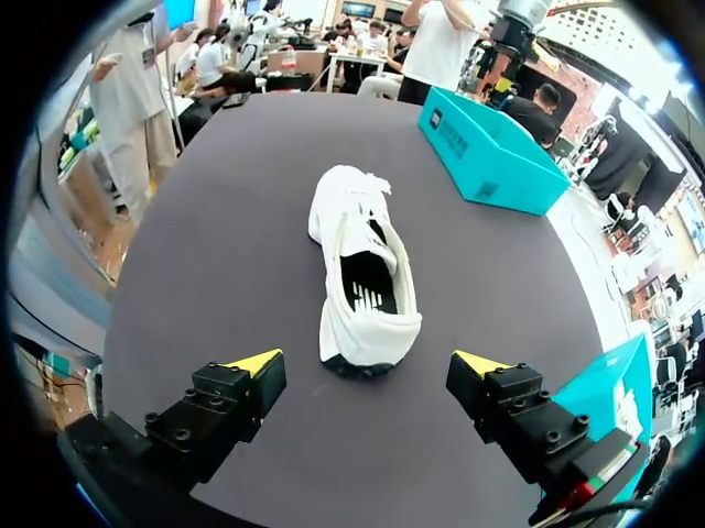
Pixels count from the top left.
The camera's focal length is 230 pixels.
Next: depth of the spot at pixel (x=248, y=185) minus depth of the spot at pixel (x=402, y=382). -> 10.7 cm
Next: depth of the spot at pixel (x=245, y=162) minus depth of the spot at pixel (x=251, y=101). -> -17.2 cm
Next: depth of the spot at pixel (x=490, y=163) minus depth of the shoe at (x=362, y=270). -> 10.0 cm
